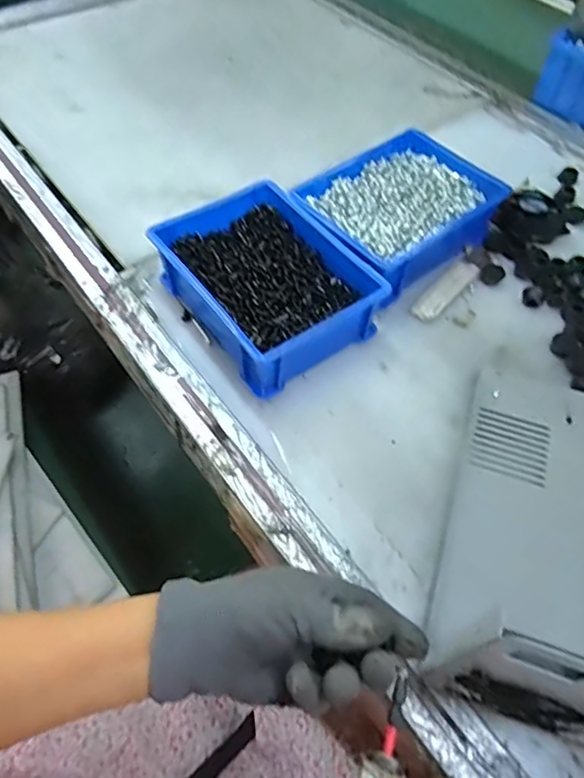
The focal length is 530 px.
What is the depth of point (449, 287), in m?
0.550
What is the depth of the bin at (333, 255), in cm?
51.7
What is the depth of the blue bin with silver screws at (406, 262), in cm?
57.5
